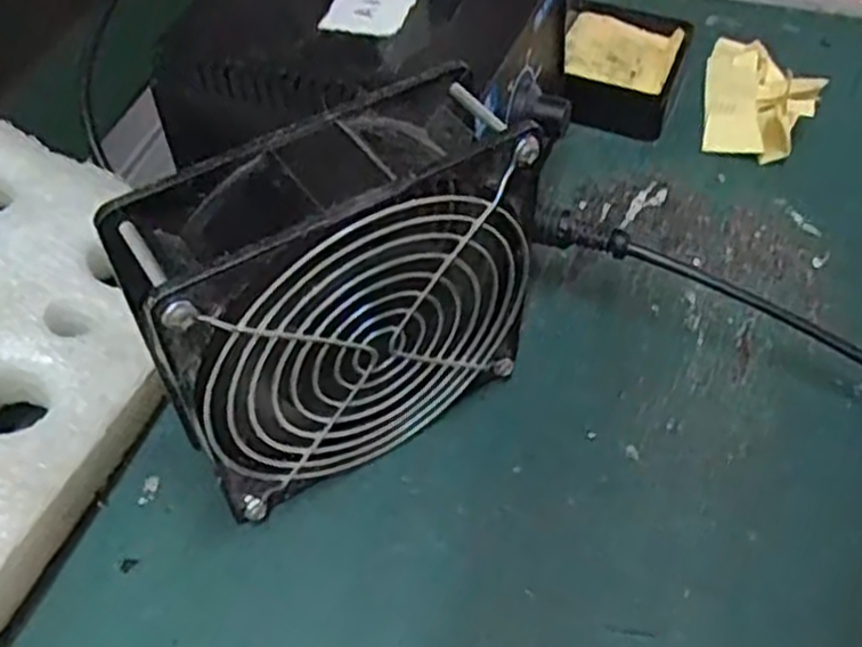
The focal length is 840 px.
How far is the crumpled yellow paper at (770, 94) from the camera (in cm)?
41.4
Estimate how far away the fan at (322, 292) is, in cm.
26.8
